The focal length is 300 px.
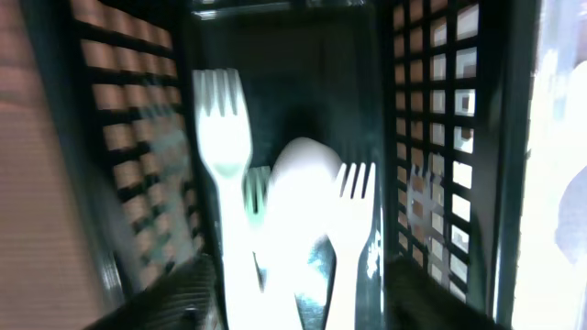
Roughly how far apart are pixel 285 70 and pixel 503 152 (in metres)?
0.104

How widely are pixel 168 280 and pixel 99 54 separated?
0.225 ft

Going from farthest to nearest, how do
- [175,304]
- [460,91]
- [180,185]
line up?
[180,185]
[460,91]
[175,304]

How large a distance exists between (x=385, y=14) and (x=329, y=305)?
0.541 feet

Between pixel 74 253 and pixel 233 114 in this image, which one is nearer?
pixel 233 114

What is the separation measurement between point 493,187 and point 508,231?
0.014 m

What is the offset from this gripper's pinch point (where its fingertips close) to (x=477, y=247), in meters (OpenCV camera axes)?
(0.062, -0.006, 0.004)

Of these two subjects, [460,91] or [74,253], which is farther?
[74,253]

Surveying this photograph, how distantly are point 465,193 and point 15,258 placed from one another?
240 millimetres

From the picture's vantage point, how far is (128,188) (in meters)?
0.096

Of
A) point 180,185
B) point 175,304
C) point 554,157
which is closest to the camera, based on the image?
point 175,304

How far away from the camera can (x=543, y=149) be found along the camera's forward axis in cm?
16.8

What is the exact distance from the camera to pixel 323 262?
174mm

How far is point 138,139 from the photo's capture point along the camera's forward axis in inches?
4.07

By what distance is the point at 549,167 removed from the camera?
0.171 metres

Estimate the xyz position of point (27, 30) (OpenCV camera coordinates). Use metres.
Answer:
(-0.065, -0.033, 0.072)

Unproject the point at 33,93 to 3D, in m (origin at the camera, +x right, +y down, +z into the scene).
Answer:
(-0.137, -0.038, 0.154)

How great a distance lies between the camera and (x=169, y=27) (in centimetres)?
13.1

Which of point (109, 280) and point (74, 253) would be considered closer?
point (109, 280)

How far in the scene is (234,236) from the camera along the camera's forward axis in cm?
16.7

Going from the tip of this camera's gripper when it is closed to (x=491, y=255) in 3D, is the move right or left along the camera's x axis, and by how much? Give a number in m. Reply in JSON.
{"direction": "right", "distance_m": 0.063}

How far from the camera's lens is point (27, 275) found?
0.581 feet

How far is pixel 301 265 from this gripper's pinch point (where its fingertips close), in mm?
81

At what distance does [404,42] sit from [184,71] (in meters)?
0.103

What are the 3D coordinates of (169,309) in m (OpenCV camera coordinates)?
(-0.029, 0.033, 0.068)

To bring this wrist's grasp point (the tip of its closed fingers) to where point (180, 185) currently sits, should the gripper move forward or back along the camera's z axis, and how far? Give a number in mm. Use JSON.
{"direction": "forward", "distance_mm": 37}

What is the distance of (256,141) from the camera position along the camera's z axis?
0.158 m
